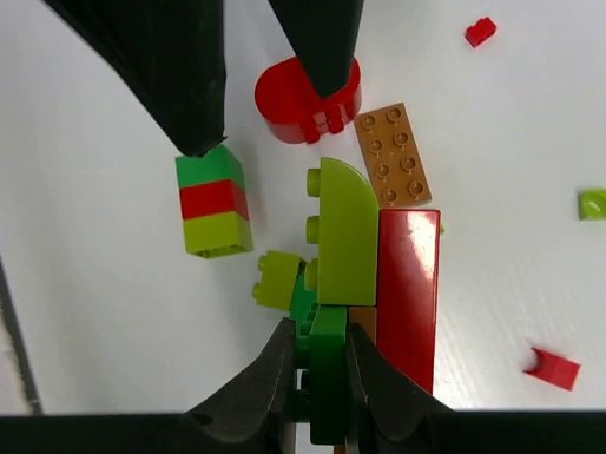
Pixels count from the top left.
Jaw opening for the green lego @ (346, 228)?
about 0.9 inches
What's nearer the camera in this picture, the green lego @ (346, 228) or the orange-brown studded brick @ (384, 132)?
the green lego
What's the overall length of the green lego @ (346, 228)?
about 1.8 inches
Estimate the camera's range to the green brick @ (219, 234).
about 10.3 inches
